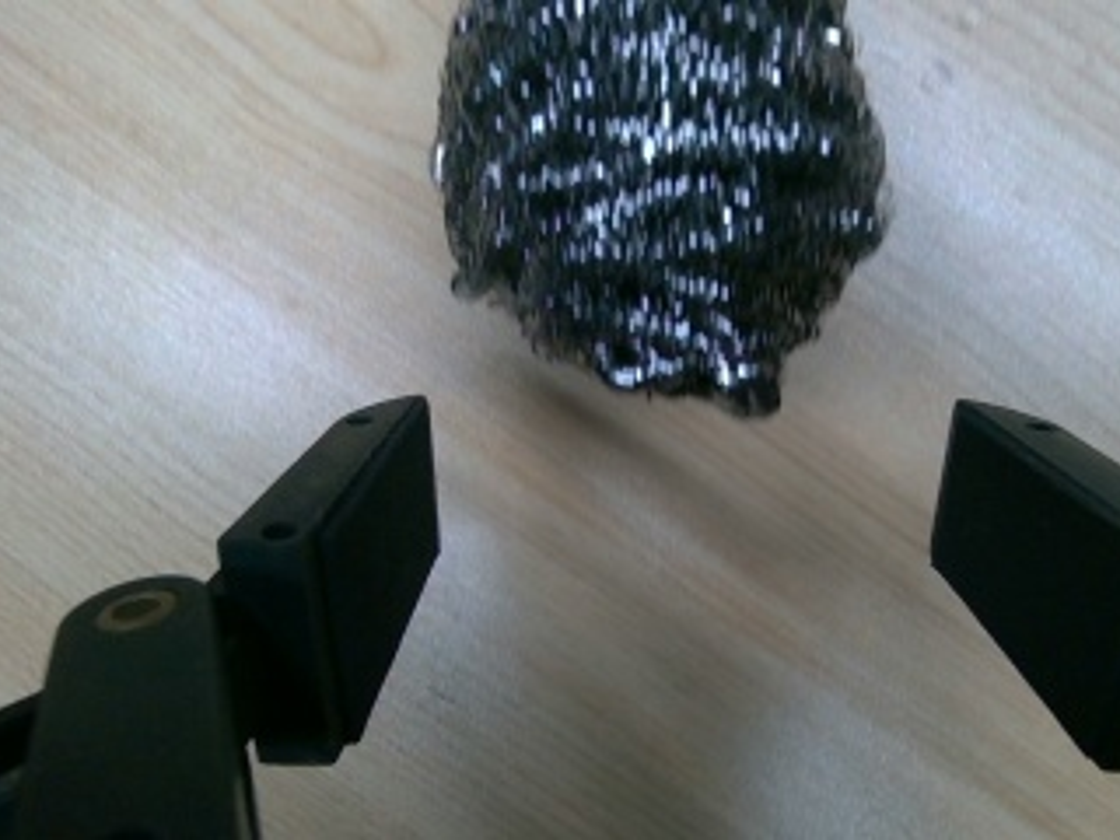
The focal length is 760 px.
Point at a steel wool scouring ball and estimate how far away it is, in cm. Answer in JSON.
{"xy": [663, 148], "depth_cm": 7.4}
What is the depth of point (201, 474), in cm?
12.4
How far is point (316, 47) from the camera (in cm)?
11.9
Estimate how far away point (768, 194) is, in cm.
7.5
